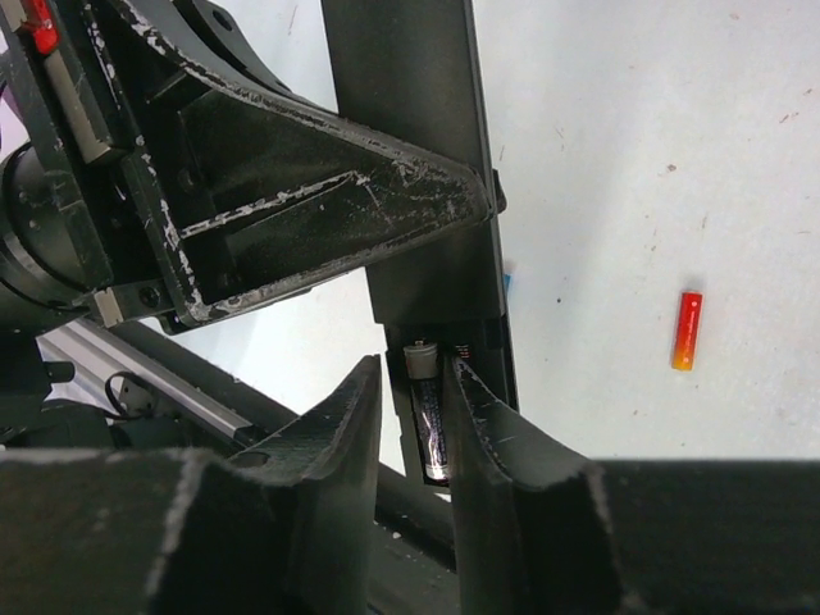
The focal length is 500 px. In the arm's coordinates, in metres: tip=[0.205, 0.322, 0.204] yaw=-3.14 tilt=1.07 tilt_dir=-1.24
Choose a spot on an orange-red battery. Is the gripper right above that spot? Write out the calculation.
Orange-red battery: pixel (689, 300)
Going straight down, the gripper lands at: (411, 367)
Error right in the image: about 0.068 m
Error up in the image: about 0.033 m
Image right, in the arm's axes = (cos(yaw), sin(yaw)) = (cos(-3.14), sin(-3.14)) = (-1.000, -0.002)
Image up, in the arm's axes = (-sin(yaw), cos(yaw)) = (0.002, -1.000)
Move = error right * image right + error up * image up = 0.068 * (-1.000, -0.002) + 0.033 * (0.002, -1.000) = (-0.068, -0.033) m
New position = tip + move = (0.205, 0.322) + (-0.068, -0.033) = (0.137, 0.289) m
Length of the move = sqrt((-0.068)^2 + (-0.033)^2) = 0.076 m
Lined up (within 0.02 m)? 0.076 >= 0.02, so no
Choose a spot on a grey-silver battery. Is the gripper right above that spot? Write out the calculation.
Grey-silver battery: pixel (419, 355)
Going straight down, the gripper lands at: (411, 367)
Error right in the image: about 0.004 m
Error up in the image: about 0.004 m
Image right, in the arm's axes = (cos(yaw), sin(yaw)) = (cos(-3.14), sin(-3.14)) = (-1.000, -0.002)
Image up, in the arm's axes = (-sin(yaw), cos(yaw)) = (0.002, -1.000)
Move = error right * image right + error up * image up = 0.004 * (-1.000, -0.002) + 0.004 * (0.002, -1.000) = (-0.004, -0.004) m
New position = tip + move = (0.205, 0.322) + (-0.004, -0.004) = (0.201, 0.318) m
Length of the move = sqrt((-0.004)^2 + (-0.004)^2) = 0.006 m
Lined up (within 0.02 m)? 0.006 < 0.02, so yes
